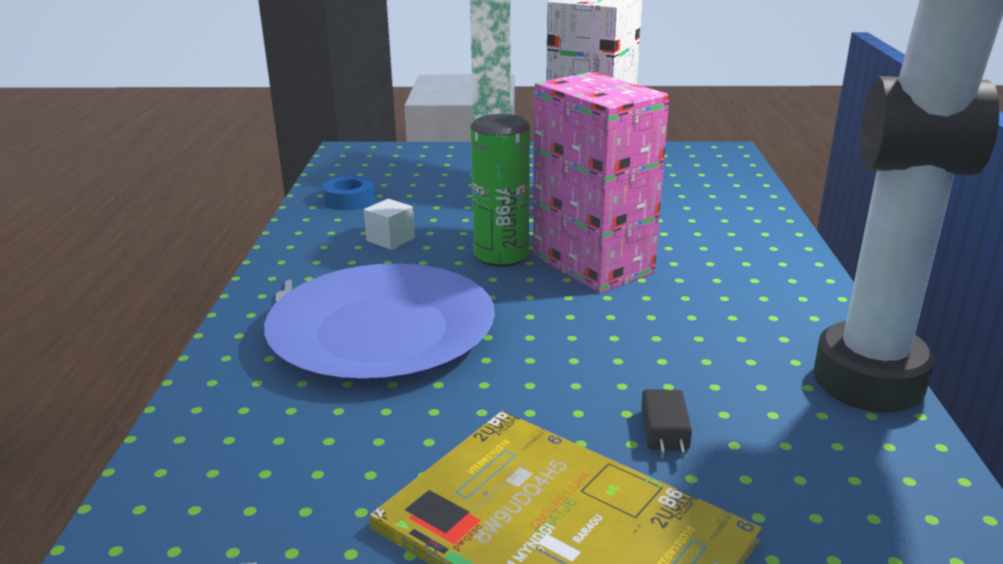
> How far away from the viewer does the charger @ (666,421) sit?
[1] 123 millimeters
[2] 264 millimeters
[3] 565 millimeters
[4] 58 millimeters
3
> Estimate depth: the box @ (598,178).
[1] 1216 millimeters
[2] 718 millimeters
2
> Who is nearer to the camera, the spot at pixel (727,95) or the book @ (552,508)?
[1] the spot at pixel (727,95)
[2] the book @ (552,508)
2
> 400 millimeters: is the spot at pixel (429,275) farther than that from the camera?
[1] Yes
[2] No
1
